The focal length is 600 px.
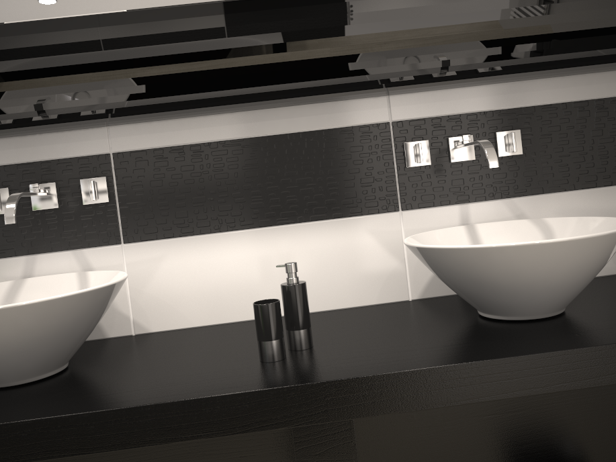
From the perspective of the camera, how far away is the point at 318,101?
1770 mm

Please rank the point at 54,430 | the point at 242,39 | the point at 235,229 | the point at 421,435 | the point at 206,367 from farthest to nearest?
the point at 235,229 > the point at 421,435 > the point at 242,39 > the point at 206,367 > the point at 54,430

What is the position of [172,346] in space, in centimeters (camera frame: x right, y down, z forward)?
(-37, 31, 161)

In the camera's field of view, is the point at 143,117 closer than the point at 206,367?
No

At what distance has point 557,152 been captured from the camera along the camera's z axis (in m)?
1.87

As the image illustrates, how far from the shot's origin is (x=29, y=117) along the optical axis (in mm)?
1617

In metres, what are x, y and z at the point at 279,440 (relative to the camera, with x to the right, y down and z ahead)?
(-0.08, 0.58, 1.68)

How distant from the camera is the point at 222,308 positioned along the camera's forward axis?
72.1 inches

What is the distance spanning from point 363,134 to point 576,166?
2.23 feet

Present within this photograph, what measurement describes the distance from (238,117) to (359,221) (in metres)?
0.49

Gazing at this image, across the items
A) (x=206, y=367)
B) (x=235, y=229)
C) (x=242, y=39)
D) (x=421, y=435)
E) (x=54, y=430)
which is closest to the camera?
(x=54, y=430)

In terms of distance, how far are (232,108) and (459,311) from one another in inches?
34.1

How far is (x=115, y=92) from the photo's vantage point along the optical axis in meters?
1.58

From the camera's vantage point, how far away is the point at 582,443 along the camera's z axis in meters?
1.74

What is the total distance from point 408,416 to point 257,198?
0.77m

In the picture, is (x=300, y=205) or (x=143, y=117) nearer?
(x=143, y=117)

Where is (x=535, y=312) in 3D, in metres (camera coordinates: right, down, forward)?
(0.54, 0.19, 1.45)

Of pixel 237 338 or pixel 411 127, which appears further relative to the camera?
pixel 411 127

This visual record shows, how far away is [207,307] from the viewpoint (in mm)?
1827

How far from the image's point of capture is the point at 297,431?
1199 mm

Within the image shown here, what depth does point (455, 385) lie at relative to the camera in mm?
1210

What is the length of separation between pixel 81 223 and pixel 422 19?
1146 mm

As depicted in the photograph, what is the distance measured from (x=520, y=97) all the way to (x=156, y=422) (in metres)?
1.41
